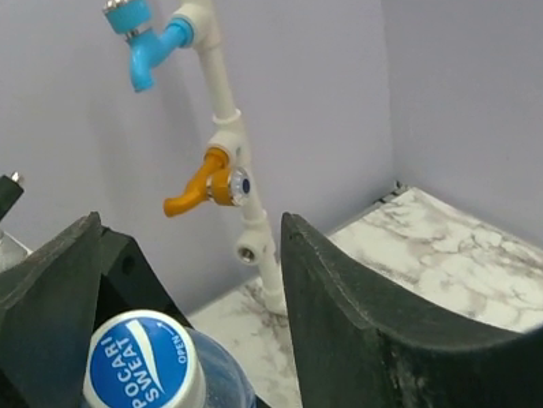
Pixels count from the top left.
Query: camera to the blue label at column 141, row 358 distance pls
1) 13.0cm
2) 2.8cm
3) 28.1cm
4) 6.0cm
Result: 1
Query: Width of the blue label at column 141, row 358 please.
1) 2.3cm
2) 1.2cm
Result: 1
